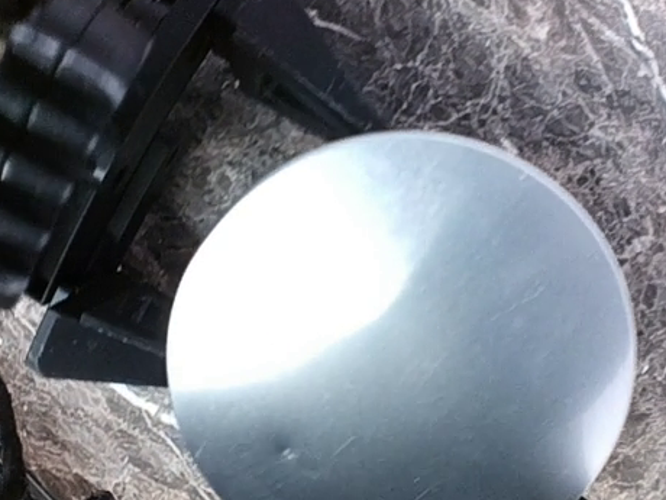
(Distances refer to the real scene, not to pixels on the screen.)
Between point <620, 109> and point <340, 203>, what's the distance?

Estimated: 15.8 centimetres.

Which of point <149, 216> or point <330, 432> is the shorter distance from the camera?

Going with point <330, 432>.

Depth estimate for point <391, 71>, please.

About 17.7 centimetres.

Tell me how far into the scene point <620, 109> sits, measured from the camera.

17.4 centimetres from the camera.

